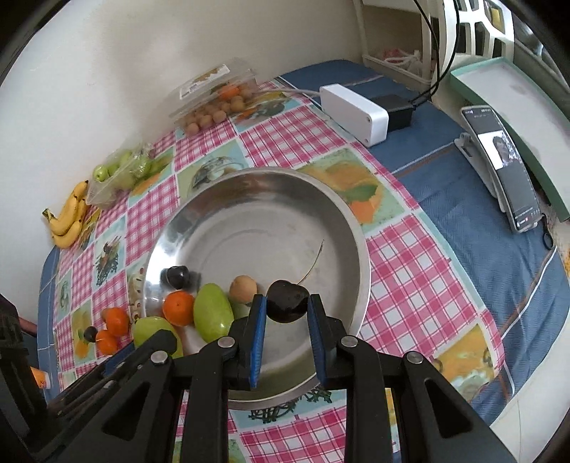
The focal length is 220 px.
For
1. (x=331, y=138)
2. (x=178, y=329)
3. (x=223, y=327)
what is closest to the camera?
(x=223, y=327)

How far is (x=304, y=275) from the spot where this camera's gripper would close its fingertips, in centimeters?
7.3

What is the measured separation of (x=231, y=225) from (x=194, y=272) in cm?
6.9

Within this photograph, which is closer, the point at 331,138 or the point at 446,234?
the point at 446,234

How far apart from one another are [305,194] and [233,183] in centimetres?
8.5

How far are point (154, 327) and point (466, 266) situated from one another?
0.279 meters

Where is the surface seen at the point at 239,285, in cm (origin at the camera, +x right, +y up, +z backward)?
(-3.9, -3.6, -18.8)

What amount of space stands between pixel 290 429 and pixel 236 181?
10.15 inches

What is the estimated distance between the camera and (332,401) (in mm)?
143

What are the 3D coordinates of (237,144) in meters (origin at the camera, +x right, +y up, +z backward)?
(-0.072, 0.156, -0.308)

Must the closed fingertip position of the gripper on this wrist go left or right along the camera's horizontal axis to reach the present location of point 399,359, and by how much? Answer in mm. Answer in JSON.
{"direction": "right", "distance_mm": 45}

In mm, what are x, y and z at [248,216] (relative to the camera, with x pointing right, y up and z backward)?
(-39, 32, -242)

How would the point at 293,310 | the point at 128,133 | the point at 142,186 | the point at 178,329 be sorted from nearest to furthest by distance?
the point at 293,310 → the point at 178,329 → the point at 142,186 → the point at 128,133

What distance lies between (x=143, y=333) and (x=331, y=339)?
0.469 ft

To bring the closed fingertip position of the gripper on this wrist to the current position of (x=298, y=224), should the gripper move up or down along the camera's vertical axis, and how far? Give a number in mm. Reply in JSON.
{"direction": "up", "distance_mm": 57}

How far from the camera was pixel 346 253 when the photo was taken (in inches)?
6.99

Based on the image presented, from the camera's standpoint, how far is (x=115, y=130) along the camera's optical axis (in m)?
0.351

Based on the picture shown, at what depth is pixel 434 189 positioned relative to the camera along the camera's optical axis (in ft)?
0.643

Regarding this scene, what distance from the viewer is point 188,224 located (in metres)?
0.245

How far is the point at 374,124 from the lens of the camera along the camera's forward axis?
0.209 meters

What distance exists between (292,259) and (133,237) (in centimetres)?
26.9

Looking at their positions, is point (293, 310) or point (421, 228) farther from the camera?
point (421, 228)

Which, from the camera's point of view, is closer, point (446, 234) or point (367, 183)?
point (446, 234)

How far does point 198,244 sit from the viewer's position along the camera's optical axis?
246mm

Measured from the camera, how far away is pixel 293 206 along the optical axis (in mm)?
225

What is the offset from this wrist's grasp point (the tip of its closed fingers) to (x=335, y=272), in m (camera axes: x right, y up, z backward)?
(0.044, 0.012, -0.057)

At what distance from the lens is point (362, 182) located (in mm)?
223
